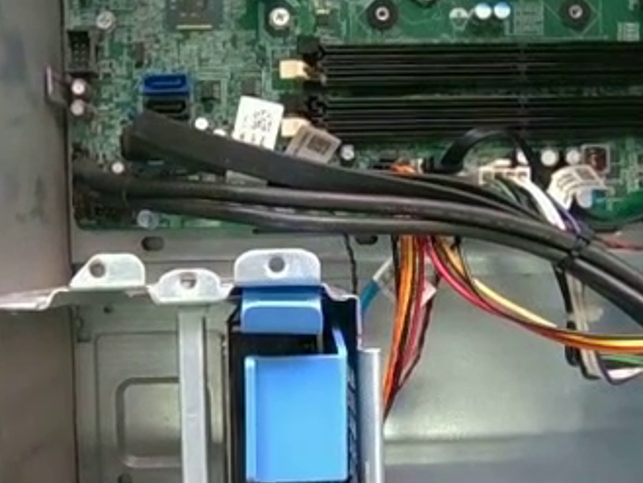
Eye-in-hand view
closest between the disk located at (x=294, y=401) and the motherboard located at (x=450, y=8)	the disk
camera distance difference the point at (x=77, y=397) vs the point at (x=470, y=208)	6.4cm
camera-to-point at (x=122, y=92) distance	29.6cm
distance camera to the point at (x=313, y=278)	15.6cm
